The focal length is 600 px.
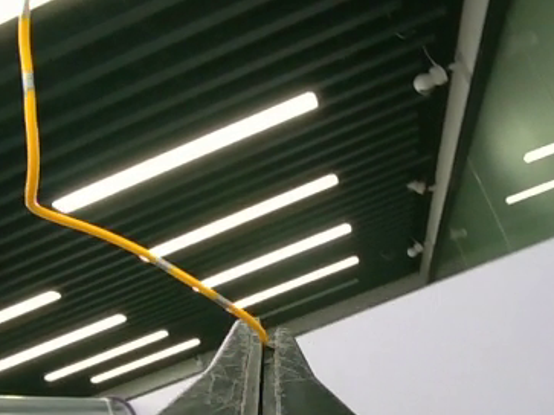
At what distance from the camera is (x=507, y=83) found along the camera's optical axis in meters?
2.817

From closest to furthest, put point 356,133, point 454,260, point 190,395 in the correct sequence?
point 190,395, point 356,133, point 454,260

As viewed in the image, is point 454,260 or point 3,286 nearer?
point 3,286

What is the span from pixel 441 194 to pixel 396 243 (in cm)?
116.6

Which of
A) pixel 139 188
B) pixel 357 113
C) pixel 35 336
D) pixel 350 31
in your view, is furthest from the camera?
pixel 35 336

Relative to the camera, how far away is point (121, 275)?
159.74 inches

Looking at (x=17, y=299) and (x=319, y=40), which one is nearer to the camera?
(x=319, y=40)

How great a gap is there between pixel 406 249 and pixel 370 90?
2824 mm

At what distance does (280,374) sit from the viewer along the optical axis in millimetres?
106

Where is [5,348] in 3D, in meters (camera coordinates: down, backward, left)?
(1.062, -4.397, 2.051)

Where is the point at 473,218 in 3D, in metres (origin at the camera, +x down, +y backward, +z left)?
(0.084, -4.234, -1.390)

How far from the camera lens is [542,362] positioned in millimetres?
808

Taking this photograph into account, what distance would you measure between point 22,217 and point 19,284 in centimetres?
87.2

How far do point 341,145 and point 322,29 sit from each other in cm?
123.5

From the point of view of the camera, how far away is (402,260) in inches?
231.14

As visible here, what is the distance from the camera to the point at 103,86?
7.760 feet

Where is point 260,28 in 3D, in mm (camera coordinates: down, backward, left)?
(-673, -2332, 63)

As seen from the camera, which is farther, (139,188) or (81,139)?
(139,188)

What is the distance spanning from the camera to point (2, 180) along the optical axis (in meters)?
2.686

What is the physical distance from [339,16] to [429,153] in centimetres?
189.2

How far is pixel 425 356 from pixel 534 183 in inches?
103.83

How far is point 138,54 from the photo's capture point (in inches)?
86.37

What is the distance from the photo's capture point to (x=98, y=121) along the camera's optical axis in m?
2.519
